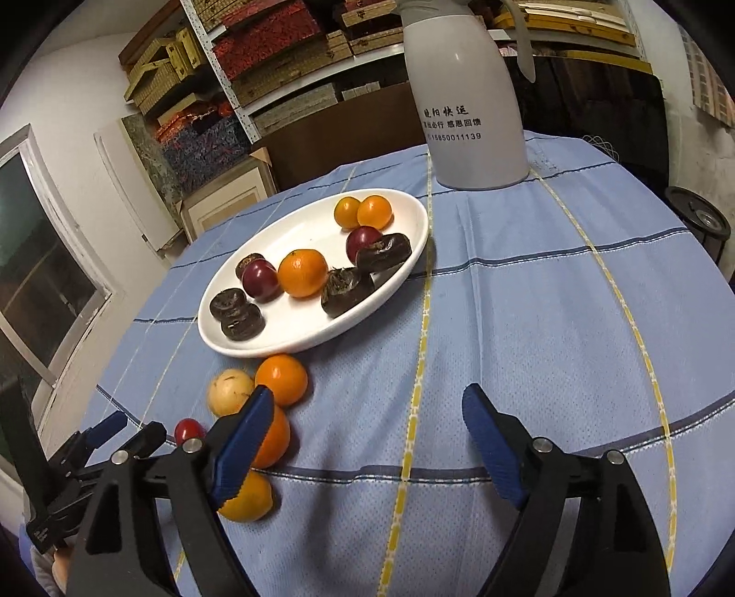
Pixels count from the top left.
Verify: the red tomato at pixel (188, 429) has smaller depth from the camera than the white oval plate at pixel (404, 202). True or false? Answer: True.
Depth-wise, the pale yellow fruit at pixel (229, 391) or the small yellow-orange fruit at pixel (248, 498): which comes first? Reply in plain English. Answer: The nearer one is the small yellow-orange fruit.
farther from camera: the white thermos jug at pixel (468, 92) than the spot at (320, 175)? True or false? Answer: False.
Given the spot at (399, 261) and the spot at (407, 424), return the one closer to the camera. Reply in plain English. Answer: The spot at (407, 424) is closer.
